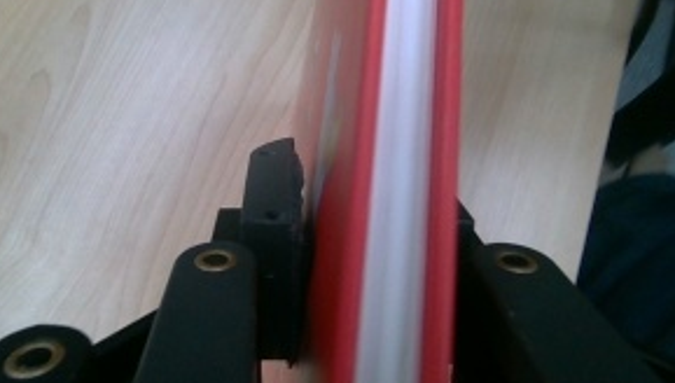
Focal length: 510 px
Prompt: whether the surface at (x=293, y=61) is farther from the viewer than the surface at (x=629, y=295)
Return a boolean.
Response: false

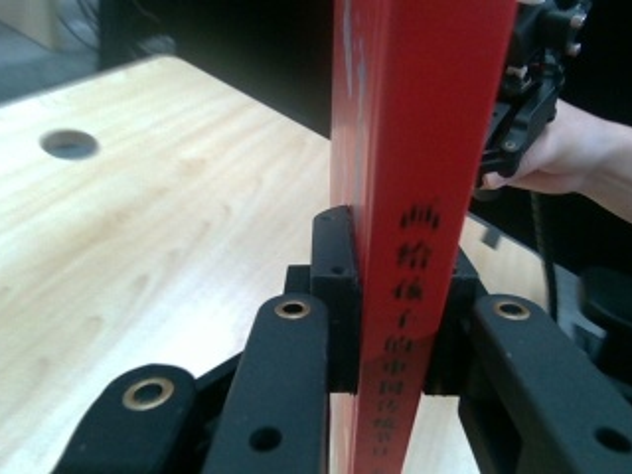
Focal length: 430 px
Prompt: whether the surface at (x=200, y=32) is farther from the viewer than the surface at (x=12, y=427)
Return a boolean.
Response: true

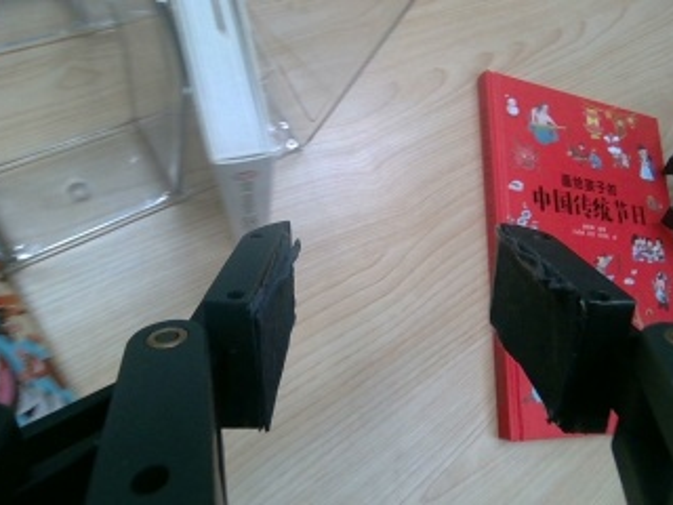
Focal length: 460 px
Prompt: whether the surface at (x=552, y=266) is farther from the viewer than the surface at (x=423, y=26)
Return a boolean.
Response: false

